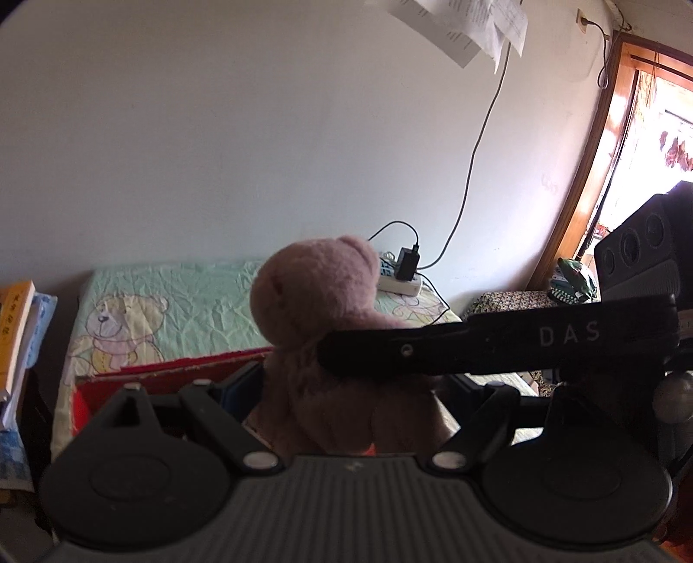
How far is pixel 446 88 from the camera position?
2.200 ft

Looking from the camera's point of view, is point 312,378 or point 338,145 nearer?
point 312,378

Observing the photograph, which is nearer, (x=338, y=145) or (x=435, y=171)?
(x=338, y=145)

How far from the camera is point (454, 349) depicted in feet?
0.32

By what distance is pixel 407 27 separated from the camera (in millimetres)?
531

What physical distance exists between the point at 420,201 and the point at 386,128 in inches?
9.36

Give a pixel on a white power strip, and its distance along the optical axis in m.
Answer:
[400,286], 0.721 m

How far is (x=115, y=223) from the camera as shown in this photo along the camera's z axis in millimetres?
486

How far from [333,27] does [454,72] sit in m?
0.34

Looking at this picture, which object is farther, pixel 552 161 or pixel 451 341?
pixel 552 161

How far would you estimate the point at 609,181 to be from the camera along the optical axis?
4.084 ft

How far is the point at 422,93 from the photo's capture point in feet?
2.15

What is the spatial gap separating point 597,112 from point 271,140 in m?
1.44

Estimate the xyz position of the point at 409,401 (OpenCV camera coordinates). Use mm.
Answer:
(18, 40, 108)

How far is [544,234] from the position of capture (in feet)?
4.23

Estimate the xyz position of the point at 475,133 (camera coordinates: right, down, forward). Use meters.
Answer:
(0.336, -0.439, 0.796)

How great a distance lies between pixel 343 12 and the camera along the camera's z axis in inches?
18.15

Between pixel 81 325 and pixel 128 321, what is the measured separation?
89mm
